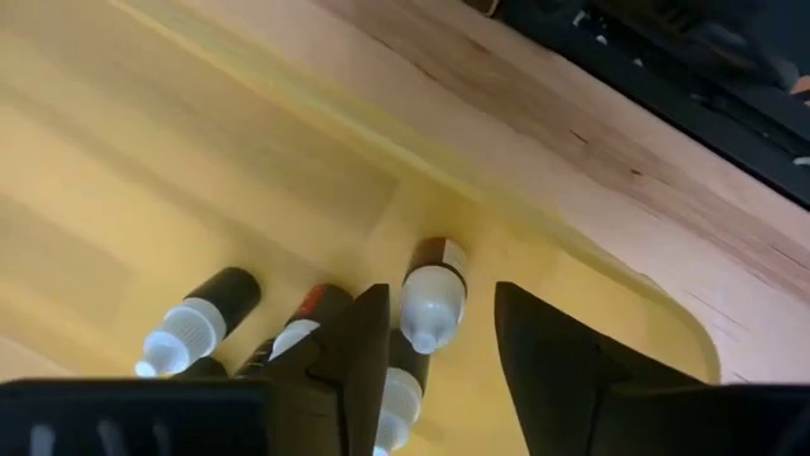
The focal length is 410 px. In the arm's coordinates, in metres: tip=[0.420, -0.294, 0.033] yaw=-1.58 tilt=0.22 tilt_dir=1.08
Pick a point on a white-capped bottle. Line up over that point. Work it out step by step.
White-capped bottle: pixel (434, 286)
Where the gripper would land: (446, 303)
Error right in the picture ≈ -0.003 m
Error up in the picture ≈ 0.004 m
Picture right, in the arm's axes = (cos(yaw), sin(yaw)) = (cos(-1.58), sin(-1.58)) = (-0.009, -1.000)
Picture up, in the arm's axes = (-sin(yaw), cos(yaw)) = (1.000, -0.009)
Move = error right × picture right + error up × picture up = -0.003 × (-0.009, -1.000) + 0.004 × (1.000, -0.009) = (0.004, 0.003) m
Goal = tip + move = (0.420, -0.294) + (0.004, 0.003) = (0.424, -0.291) m
Distance to move = √(0.004² + 0.003²) = 0.005 m
Already lined up (within 0.02 m)? 0.005 < 0.02, so yes
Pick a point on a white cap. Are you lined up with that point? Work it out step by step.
White cap: pixel (190, 335)
Where the gripper would land: (446, 303)
Error right in the picture ≈ -0.073 m
Error up in the picture ≈ -0.012 m
Picture right, in the arm's axes = (cos(yaw), sin(yaw)) = (cos(-1.58), sin(-1.58)) = (-0.009, -1.000)
Picture up, in the arm's axes = (-sin(yaw), cos(yaw)) = (1.000, -0.009)
Move = error right × picture right + error up × picture up = -0.073 × (-0.009, -1.000) + (-0.012) × (1.000, -0.009) = (-0.011, 0.073) m
Goal = tip + move = (0.420, -0.294) + (-0.011, 0.073) = (0.409, -0.221) m
Distance to move = √((-0.011)² + 0.073²) = 0.074 m
Lined up (within 0.02 m)? 0.074 ≥ 0.02, so no
